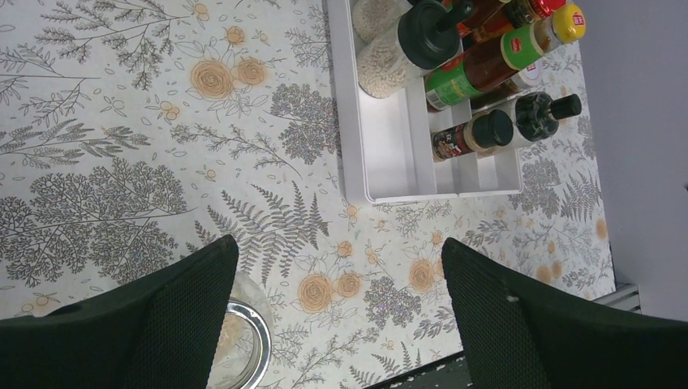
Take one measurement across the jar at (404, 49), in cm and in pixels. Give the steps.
Actual size ≈ 6.0 cm
Edges: (388, 28), (424, 75)
Size in pixels = √((424 - 388)² + (75 - 28)²) = 59 px
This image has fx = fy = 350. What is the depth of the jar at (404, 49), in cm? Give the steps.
Depth = focal length · actual size / size in pixels = 350 · 6.0 / 59 = 35.6 cm
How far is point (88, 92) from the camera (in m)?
0.29
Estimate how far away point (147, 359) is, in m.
0.08
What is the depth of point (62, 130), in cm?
27.4
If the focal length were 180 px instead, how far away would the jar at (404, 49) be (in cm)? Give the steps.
Depth = focal length · actual size / size in pixels = 180 · 6.0 / 59 = 18.3 cm
